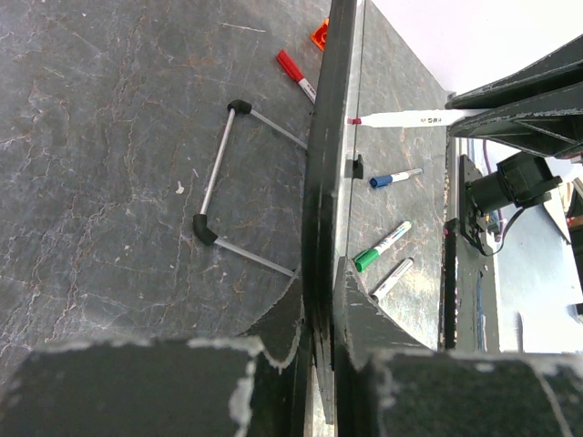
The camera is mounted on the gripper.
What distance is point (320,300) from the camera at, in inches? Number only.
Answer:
4.0
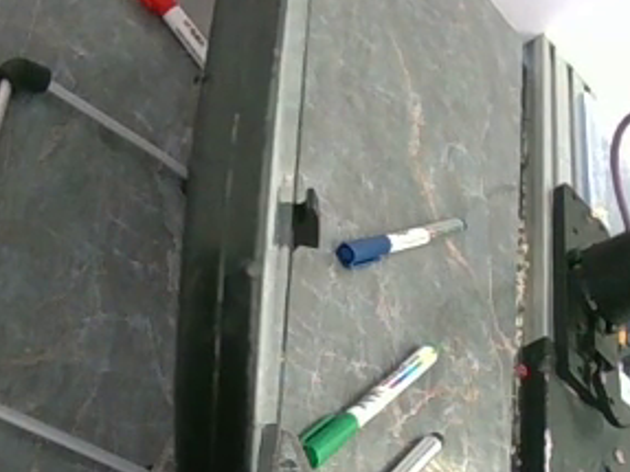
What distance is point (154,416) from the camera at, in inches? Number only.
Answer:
14.4
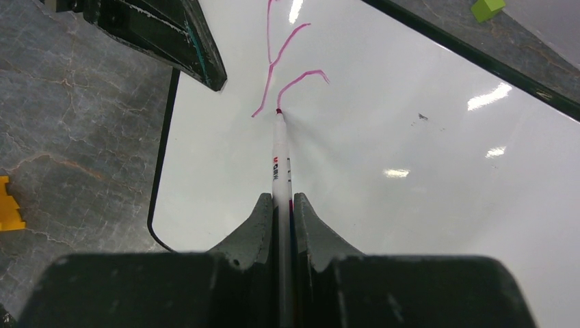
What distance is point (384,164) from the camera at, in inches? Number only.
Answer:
7.2
